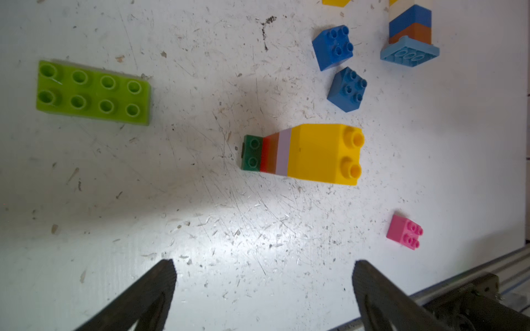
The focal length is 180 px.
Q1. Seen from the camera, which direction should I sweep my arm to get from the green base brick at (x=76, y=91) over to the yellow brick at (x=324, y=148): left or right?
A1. Right

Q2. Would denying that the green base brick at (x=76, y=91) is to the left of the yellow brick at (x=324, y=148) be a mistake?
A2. Yes

